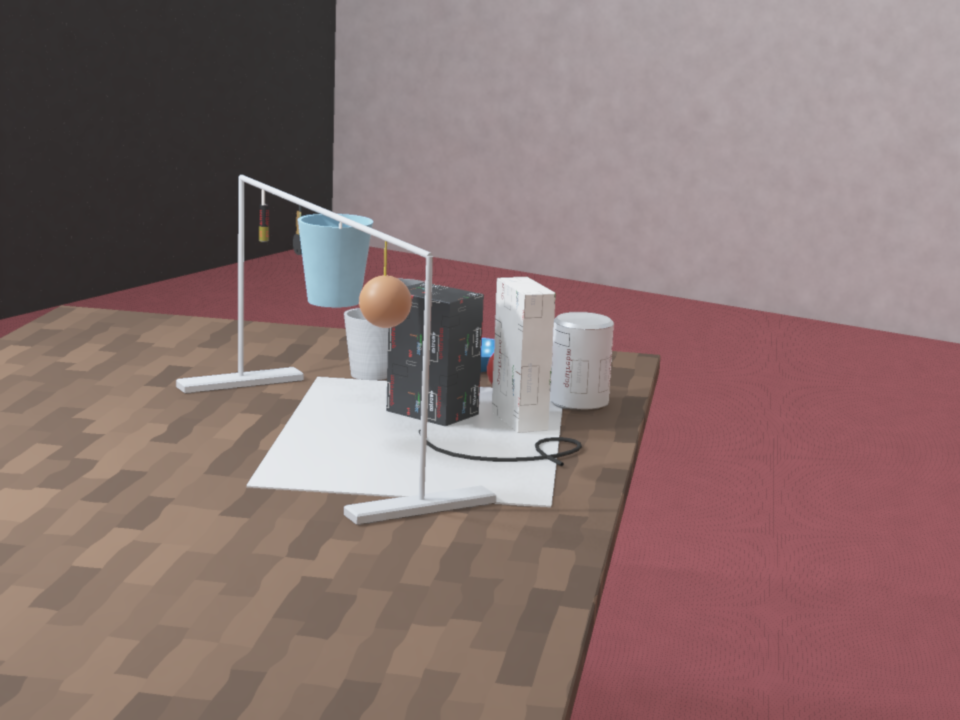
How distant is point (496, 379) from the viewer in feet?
6.613

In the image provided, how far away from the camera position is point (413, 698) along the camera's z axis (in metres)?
1.295

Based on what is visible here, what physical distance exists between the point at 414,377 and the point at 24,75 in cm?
327.8

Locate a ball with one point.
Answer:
[385, 301]

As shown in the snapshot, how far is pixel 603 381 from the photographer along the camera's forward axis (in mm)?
2054

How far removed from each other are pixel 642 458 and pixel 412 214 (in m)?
2.414

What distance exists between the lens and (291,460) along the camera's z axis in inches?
72.04

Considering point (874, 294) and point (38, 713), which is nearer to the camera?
point (38, 713)

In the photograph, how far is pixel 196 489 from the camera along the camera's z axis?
68.25 inches

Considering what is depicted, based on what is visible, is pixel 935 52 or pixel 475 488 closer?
pixel 475 488

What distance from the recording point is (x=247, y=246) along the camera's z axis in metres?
5.924

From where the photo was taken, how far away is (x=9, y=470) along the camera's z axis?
5.796 feet

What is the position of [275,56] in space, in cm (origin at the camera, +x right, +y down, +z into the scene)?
(-72.2, -107.2, 587.8)

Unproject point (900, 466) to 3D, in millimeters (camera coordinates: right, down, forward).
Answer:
(1002, 254, 3968)

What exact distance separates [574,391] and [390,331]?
0.241 metres

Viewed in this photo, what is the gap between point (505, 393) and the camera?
6.528 feet

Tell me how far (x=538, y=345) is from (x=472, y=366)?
0.320 feet

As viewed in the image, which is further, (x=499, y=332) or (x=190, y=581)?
(x=499, y=332)
